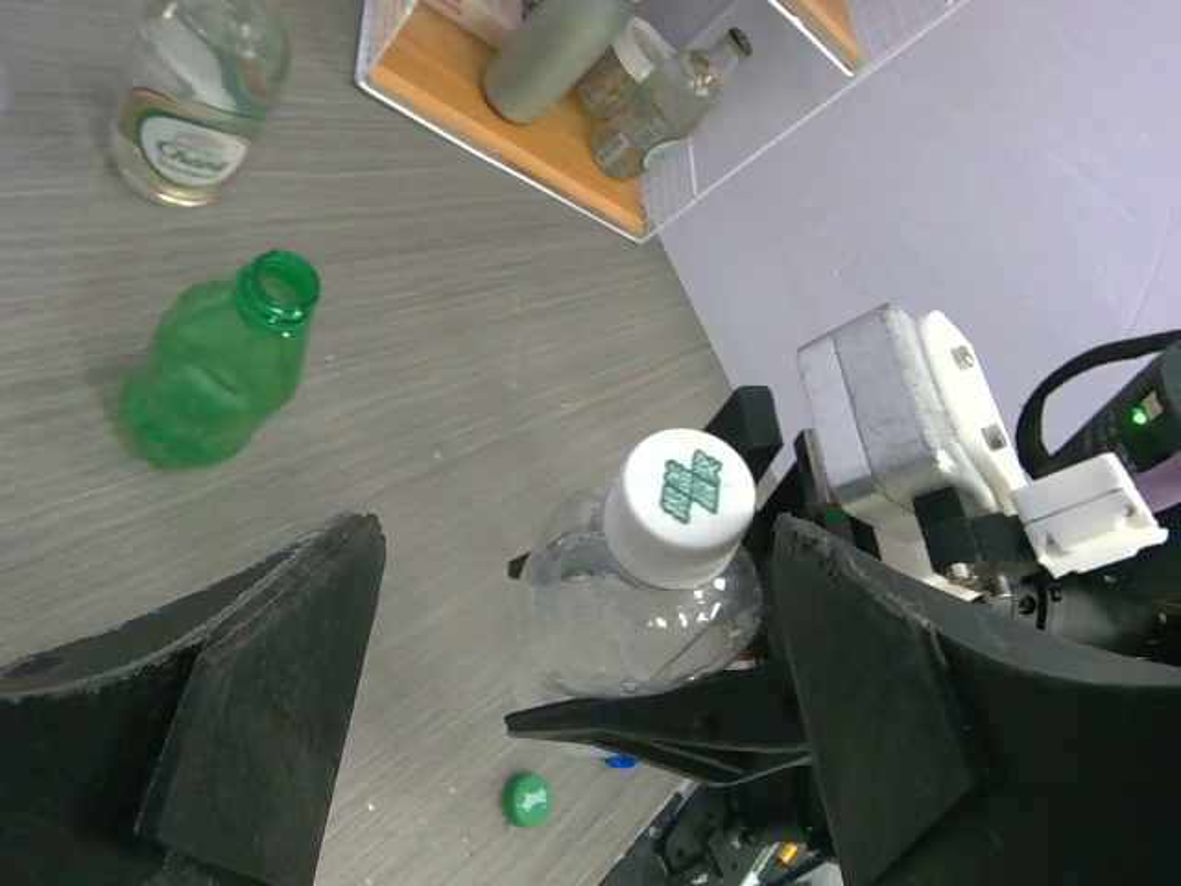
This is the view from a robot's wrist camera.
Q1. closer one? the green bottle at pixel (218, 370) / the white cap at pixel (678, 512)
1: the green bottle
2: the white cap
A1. 2: the white cap

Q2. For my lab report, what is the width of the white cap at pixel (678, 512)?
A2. 2.9 centimetres

